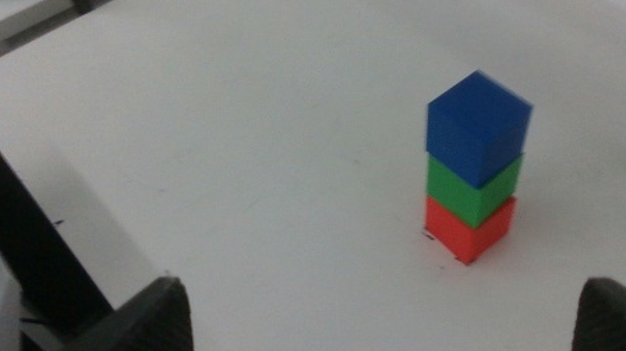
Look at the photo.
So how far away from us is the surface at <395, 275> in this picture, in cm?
Its depth is about 51.4 centimetres.
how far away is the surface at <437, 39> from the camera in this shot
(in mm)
The camera is 669 millimetres from the surface at <437, 39>.
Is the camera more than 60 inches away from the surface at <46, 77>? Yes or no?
no
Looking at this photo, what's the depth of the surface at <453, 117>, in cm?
The camera is 40.2 centimetres from the surface at <453, 117>.
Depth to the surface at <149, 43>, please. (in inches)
27.9 inches from the camera.
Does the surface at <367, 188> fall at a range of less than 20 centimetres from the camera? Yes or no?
no
